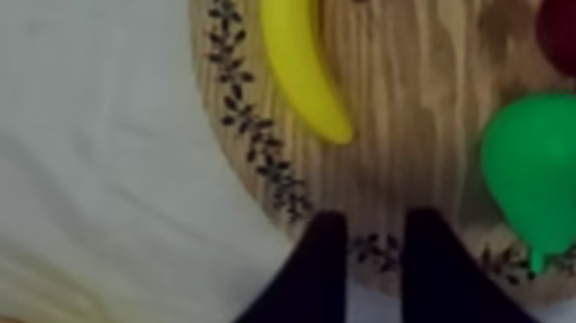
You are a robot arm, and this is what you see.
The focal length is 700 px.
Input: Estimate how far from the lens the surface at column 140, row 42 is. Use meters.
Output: 0.443
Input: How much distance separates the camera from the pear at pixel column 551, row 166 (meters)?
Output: 0.321
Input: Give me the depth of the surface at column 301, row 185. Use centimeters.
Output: 41.2
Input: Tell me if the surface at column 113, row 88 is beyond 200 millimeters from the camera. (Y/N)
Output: Y
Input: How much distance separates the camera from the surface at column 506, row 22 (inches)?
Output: 14.4
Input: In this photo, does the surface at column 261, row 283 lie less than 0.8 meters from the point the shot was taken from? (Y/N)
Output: Y
